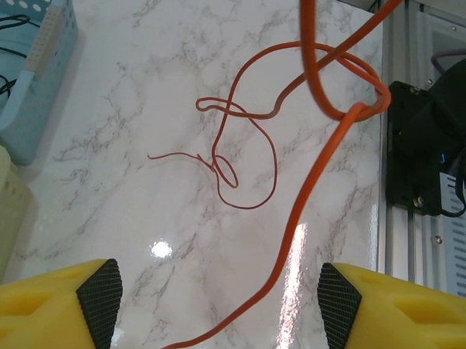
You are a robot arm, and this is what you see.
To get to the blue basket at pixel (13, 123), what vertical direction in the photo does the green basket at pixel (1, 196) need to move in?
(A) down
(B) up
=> B
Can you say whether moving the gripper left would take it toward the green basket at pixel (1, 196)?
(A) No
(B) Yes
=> B
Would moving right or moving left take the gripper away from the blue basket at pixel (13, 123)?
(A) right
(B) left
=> A
